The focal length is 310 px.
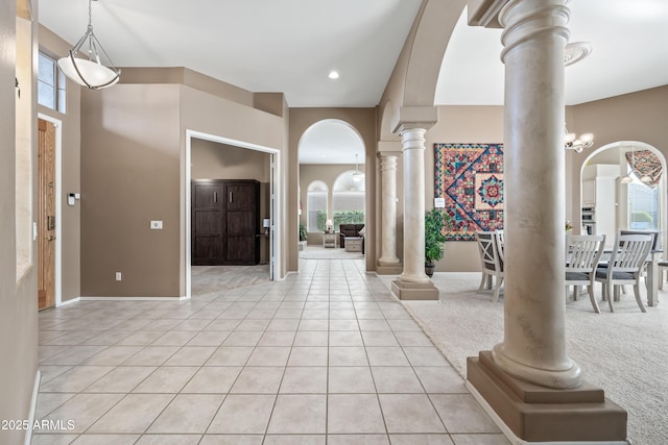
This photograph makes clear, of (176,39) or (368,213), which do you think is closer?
(176,39)

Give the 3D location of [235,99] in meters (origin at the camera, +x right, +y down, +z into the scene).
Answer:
(-1.83, -2.29, 5.73)

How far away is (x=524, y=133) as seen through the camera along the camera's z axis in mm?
1710

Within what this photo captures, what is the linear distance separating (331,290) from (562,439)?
3811 mm

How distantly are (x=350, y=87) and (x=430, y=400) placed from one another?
519 centimetres

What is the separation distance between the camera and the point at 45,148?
4.05 metres

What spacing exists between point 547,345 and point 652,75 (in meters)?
6.62

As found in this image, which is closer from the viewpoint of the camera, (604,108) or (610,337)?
(610,337)

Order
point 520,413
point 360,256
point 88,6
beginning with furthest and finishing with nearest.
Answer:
point 360,256 → point 88,6 → point 520,413

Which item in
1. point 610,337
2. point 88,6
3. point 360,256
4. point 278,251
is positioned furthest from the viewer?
point 360,256

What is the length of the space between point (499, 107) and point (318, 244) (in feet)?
28.6

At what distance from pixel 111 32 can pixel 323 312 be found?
4.64 m

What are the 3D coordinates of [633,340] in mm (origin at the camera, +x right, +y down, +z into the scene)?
(2855, 1126, 2941)

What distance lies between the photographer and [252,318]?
12.1ft

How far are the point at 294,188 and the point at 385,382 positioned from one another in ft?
16.3

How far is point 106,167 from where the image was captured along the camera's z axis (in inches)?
178

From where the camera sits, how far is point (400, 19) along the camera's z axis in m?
3.79

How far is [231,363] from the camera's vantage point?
8.35ft

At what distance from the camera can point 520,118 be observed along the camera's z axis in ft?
5.69

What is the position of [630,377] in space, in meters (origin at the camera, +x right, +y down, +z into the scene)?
(2.19, 1.14, 2.27)

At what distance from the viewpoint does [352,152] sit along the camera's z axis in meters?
11.1

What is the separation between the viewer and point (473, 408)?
6.32 ft

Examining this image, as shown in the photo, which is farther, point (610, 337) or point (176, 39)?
point (176, 39)
